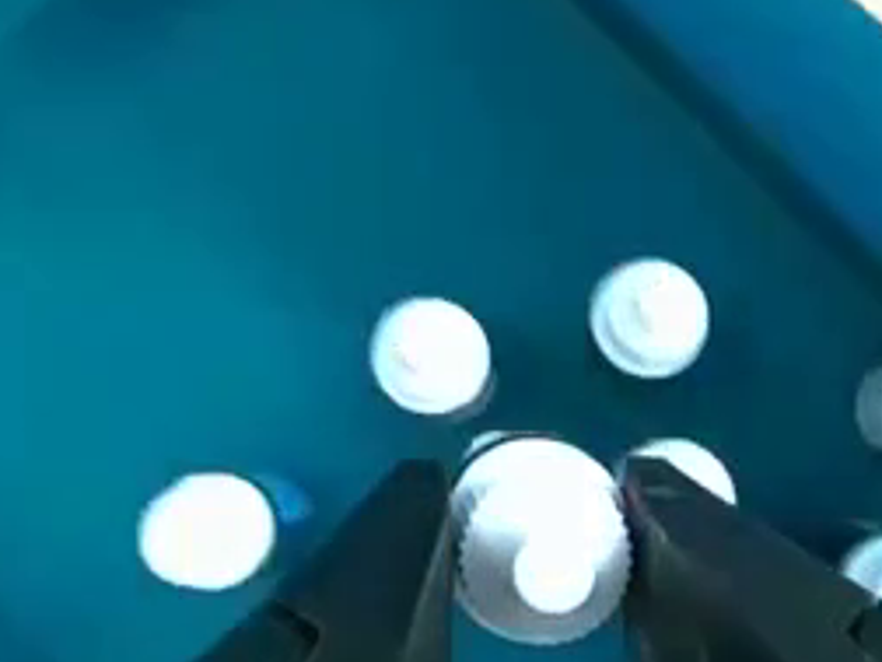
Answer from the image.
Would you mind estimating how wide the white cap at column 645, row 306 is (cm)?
1.8 cm
